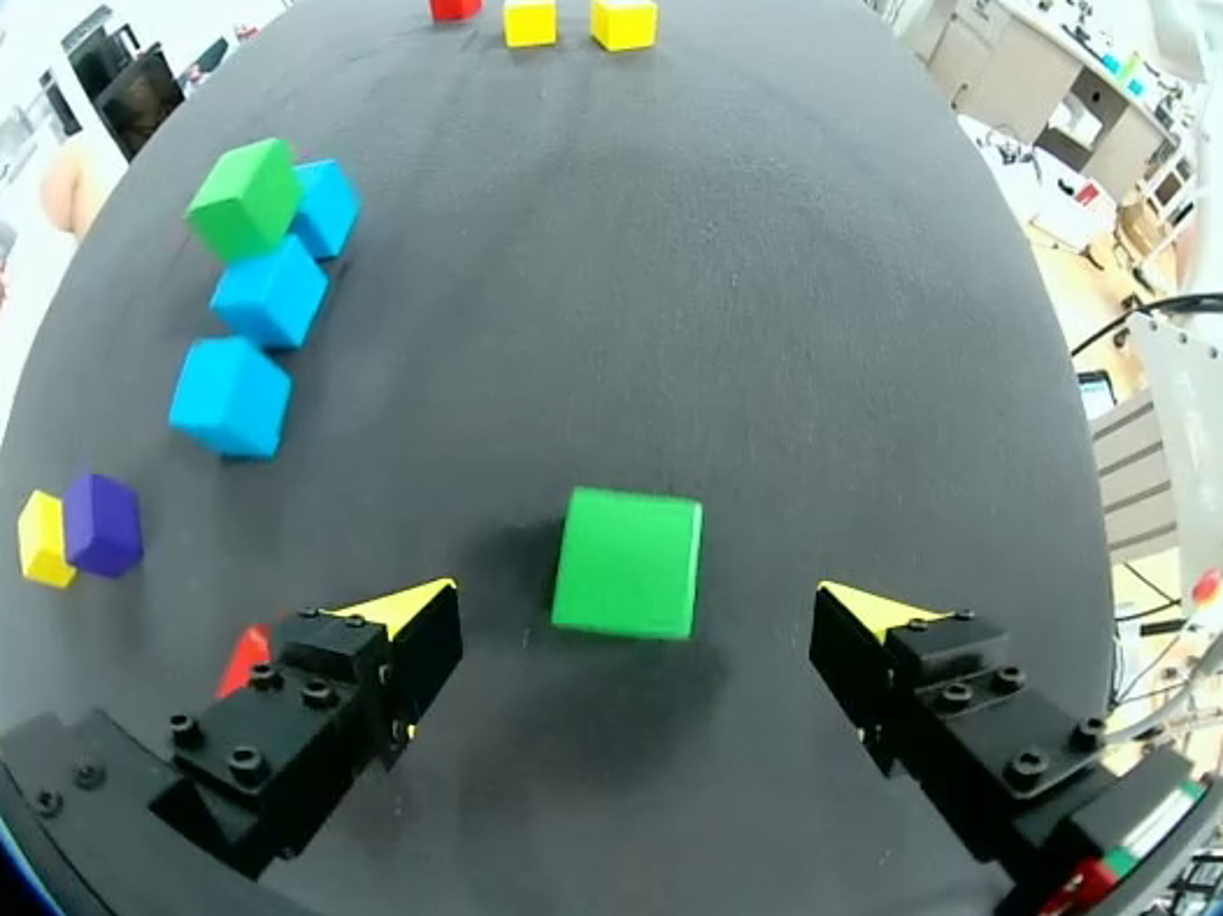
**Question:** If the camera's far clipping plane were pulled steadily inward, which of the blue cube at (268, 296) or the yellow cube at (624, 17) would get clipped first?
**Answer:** the yellow cube

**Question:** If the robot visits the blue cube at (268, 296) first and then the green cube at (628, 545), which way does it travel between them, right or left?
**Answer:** right

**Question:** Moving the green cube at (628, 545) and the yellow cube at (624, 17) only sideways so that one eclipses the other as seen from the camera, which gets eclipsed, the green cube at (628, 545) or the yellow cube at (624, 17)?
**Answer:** the yellow cube

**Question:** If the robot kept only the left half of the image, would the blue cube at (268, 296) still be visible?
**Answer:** yes

